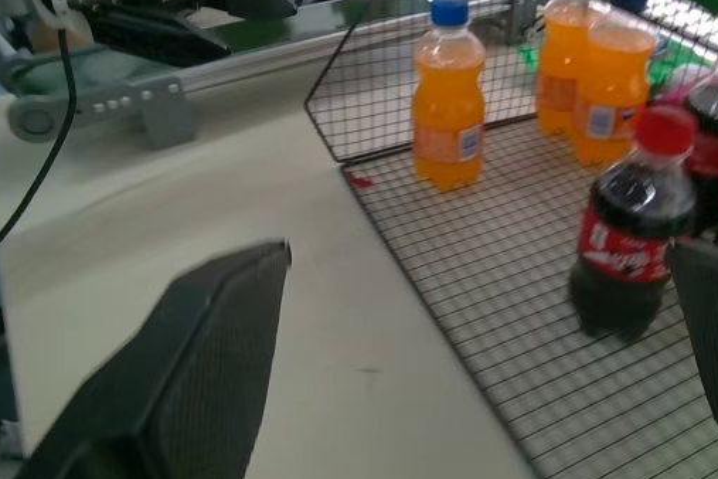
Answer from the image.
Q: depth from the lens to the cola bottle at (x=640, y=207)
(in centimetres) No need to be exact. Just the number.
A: 31
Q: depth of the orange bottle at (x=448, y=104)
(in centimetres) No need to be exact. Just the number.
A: 45
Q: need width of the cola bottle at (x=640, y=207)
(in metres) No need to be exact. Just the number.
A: 0.06
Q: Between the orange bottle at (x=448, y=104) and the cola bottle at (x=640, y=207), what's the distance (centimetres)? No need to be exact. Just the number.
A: 19
